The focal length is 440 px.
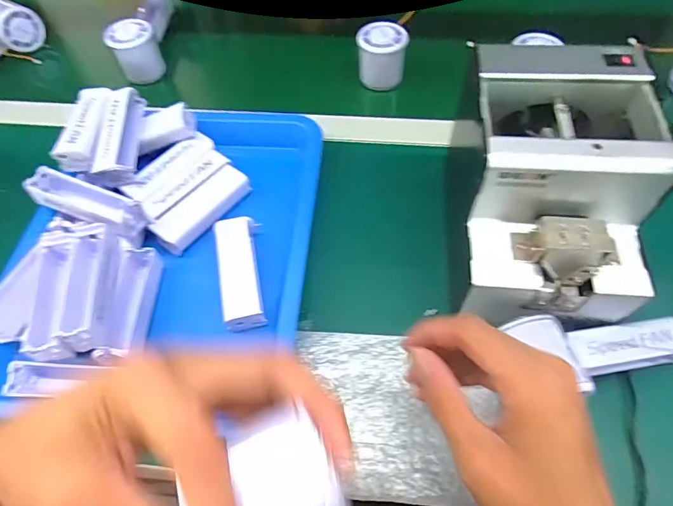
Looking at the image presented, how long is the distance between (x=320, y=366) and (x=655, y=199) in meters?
0.27

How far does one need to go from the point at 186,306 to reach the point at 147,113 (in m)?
0.22

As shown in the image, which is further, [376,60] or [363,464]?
[376,60]

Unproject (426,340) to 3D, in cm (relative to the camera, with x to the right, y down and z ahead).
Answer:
(5.2, 5.0, 25.4)

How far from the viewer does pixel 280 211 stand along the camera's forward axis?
1.405ft

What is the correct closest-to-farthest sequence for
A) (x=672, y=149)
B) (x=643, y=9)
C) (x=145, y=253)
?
1. (x=672, y=149)
2. (x=145, y=253)
3. (x=643, y=9)

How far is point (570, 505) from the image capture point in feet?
0.68

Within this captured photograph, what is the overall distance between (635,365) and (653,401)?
137 millimetres

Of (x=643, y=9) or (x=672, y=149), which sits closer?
(x=672, y=149)

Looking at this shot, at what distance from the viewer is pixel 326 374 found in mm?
356

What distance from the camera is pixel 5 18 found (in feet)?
1.99

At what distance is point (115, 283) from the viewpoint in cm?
37.4

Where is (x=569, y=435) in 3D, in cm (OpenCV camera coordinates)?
(10.9, 8.5, 20.6)

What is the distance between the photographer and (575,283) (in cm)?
31.2

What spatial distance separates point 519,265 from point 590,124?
14.4 cm

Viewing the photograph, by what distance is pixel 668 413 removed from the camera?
1.378 ft

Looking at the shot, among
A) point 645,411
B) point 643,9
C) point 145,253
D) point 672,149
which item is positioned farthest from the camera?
point 643,9

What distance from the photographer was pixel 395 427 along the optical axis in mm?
335

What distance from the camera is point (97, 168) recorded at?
0.43m

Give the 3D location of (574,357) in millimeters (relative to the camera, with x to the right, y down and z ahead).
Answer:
(171, 75, 316)

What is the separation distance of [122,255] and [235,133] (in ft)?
0.59

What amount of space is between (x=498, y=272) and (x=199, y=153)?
324mm

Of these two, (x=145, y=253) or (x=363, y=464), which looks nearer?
(x=363, y=464)
